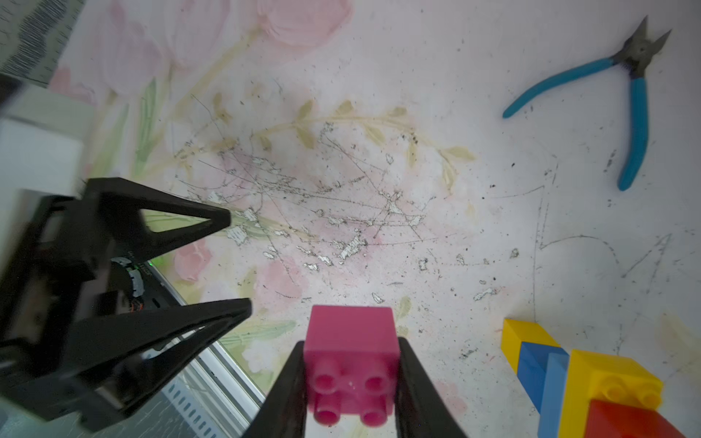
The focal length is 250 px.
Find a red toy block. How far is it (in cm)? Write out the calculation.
Pixel: (351, 344)
Endpoints: (305, 365), (398, 367)
Apparent span = √((398 − 305)² + (367 − 365)²) = 93 px
Physical span ≈ 3.0 cm
Depth = focal length × physical span / apparent span = 250 × 3.0 / 93 = 8.1 cm
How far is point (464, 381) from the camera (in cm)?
26.8
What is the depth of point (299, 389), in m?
0.077
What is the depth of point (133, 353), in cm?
11.2
